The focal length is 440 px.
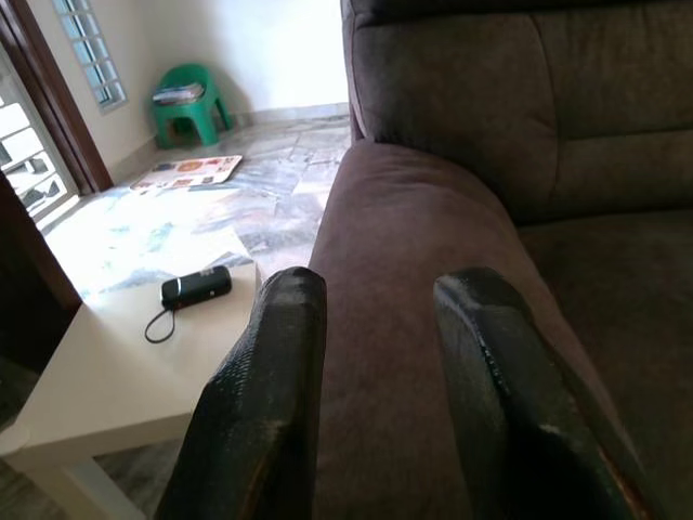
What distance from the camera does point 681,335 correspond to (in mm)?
459

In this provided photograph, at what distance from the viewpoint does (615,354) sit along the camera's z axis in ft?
1.495

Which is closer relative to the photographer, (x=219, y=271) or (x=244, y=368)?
(x=244, y=368)

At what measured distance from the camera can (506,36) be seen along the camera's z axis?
25.31 inches

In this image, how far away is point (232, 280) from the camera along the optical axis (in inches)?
33.17

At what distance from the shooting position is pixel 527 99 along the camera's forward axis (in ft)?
2.134

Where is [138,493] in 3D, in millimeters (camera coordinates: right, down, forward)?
(-424, 479, 877)

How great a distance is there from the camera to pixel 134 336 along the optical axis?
0.742 meters

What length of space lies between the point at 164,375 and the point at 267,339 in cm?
66.3

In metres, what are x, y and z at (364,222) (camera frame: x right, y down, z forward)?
(0.018, -0.039, 0.494)

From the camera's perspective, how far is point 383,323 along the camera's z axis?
1.102 feet

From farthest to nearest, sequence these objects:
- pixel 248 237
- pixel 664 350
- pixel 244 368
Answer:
pixel 248 237, pixel 664 350, pixel 244 368

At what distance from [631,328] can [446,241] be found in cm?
23.7

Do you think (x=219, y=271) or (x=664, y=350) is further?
(x=219, y=271)

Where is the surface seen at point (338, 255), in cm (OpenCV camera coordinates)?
(-1.0, -0.2, 44.6)

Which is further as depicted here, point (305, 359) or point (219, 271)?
point (219, 271)

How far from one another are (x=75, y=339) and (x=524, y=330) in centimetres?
86.7

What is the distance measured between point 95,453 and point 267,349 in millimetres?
684

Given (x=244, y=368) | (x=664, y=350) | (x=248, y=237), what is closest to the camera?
(x=244, y=368)

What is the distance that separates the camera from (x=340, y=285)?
15.55 inches

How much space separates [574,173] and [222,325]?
61.8 centimetres

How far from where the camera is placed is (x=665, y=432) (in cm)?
38.6

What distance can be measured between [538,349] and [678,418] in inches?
17.61
